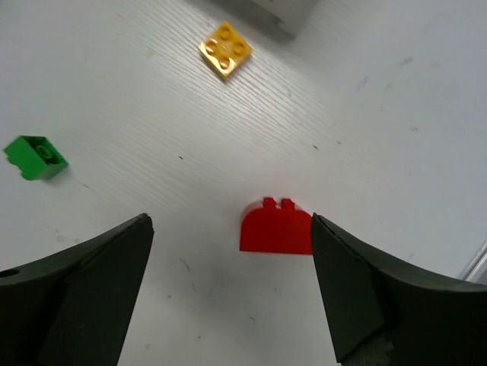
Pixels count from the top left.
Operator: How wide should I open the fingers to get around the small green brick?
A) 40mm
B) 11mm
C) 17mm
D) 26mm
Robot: A
